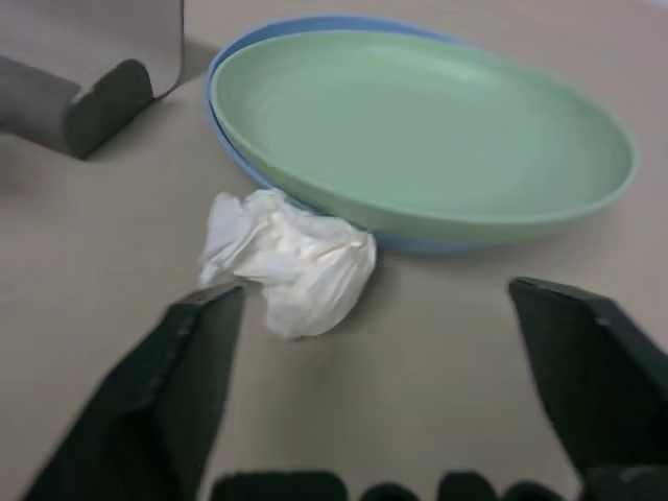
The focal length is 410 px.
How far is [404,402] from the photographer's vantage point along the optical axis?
0.427 feet

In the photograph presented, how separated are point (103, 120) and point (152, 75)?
2.02 inches

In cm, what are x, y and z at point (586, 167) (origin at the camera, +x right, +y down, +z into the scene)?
(12.0, -3.9, 19.1)

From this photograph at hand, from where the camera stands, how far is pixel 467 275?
16.6 cm

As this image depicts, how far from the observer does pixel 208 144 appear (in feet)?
0.610

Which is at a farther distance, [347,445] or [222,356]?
[347,445]

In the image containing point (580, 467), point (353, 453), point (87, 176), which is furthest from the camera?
point (87, 176)

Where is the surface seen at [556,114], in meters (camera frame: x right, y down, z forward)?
(0.122, -0.073, 0.218)

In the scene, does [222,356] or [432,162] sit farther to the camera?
[432,162]

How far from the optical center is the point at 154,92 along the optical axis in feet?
0.648

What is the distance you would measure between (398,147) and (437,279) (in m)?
0.075

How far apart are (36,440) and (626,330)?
13.6 centimetres

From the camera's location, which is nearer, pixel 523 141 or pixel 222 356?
pixel 222 356

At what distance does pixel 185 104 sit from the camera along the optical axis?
19.9 cm

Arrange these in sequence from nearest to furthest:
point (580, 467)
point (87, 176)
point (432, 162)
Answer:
point (580, 467), point (87, 176), point (432, 162)

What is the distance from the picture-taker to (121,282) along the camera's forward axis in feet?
0.449

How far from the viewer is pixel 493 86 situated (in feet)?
0.778

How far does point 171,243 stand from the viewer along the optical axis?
0.489 feet

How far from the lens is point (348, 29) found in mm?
237

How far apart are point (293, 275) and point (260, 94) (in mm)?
110

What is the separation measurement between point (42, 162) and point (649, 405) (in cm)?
20.0

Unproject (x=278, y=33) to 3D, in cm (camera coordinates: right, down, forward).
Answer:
(-2.6, -11.3, 21.3)

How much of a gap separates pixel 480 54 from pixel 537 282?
19.2 centimetres
